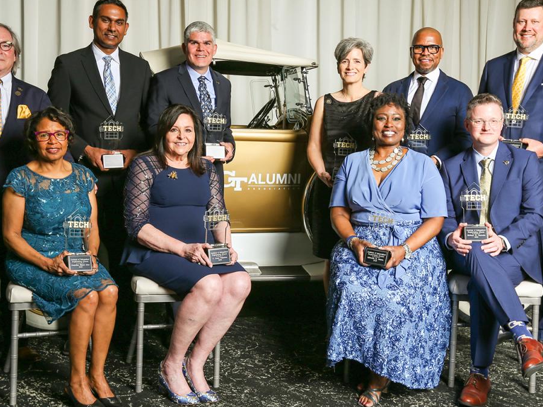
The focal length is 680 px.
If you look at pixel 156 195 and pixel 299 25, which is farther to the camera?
pixel 299 25

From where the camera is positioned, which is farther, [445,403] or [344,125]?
[344,125]

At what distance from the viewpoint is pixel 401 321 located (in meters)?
2.70

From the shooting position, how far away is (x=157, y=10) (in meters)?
6.01

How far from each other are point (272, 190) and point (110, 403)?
1709 millimetres

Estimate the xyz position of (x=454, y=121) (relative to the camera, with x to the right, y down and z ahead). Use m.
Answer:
(0.90, -0.40, 3.34)

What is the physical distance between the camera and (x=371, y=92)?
11.2 ft

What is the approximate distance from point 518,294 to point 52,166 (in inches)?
80.0

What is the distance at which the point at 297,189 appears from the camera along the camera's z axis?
4.01 meters

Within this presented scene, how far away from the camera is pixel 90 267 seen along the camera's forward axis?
2.62 m

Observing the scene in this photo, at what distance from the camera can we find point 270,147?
3.91m

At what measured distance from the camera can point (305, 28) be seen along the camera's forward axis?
6593mm

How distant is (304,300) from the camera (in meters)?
4.40

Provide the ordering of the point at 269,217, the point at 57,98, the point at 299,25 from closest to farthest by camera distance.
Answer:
1. the point at 57,98
2. the point at 269,217
3. the point at 299,25

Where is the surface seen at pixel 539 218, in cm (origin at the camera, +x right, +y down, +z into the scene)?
(117, 7, 299)

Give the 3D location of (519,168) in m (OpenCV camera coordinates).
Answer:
(1.09, -0.16, 3.00)

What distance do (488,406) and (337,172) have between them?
1.18 meters

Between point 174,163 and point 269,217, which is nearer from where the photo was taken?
point 174,163

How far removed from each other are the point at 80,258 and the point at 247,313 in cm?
166

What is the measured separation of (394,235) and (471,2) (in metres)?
5.06

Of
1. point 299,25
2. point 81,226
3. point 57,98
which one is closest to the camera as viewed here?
point 81,226

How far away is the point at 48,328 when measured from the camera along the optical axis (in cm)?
332

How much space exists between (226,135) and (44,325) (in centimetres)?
131
